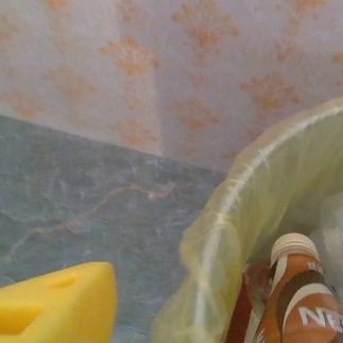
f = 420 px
Is the robot's tool lined up with the brown-label bottle at (298,311), allowing 5.1 cm of error? no
What is the depth gap between the gripper fingertips and the bin at (316,132), along the approach direction only? In centimeters, please. Leave out the unit. 14.2
Is the gripper to the left of the bin at (316,132) in the image? yes
Moving forward 6 cm along where it's aimed, does the hand stay short of the brown-label bottle at (298,311)? yes
